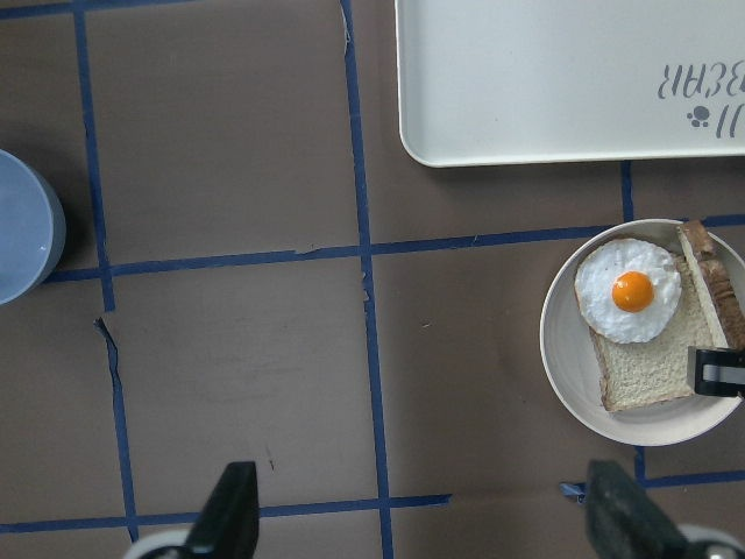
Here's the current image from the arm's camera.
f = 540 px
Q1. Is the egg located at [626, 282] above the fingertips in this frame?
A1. Yes.

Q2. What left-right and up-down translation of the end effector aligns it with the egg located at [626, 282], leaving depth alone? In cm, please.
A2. Move the gripper 19.7 centimetres to the right and 2.3 centimetres up.

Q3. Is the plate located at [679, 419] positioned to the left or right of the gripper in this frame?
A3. Right!

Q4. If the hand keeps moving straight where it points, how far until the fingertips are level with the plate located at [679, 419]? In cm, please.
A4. Roughly 31.4 centimetres.

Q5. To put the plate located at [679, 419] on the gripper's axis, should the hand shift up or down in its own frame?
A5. For pointing at the plate located at [679, 419], the required vertical shift in the gripper's own frame is down.

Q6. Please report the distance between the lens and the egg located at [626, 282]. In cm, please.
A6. Somewhere near 45.5 centimetres.

